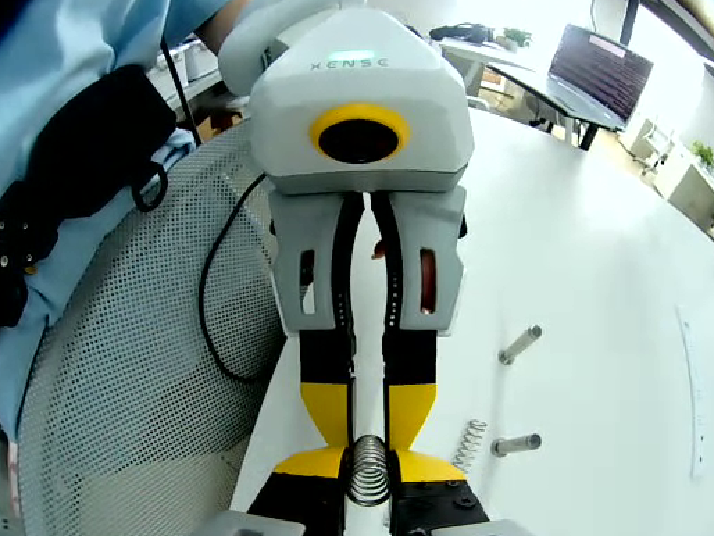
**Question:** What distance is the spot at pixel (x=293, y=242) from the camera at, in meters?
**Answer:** 0.122 m, roughly.

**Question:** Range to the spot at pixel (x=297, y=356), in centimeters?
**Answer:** 24.4 cm from the camera.

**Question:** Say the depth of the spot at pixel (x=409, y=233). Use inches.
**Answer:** 4.6 in from the camera.

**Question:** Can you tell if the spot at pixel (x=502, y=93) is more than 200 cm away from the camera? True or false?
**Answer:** True.

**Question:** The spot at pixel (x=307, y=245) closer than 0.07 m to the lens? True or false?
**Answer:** False.

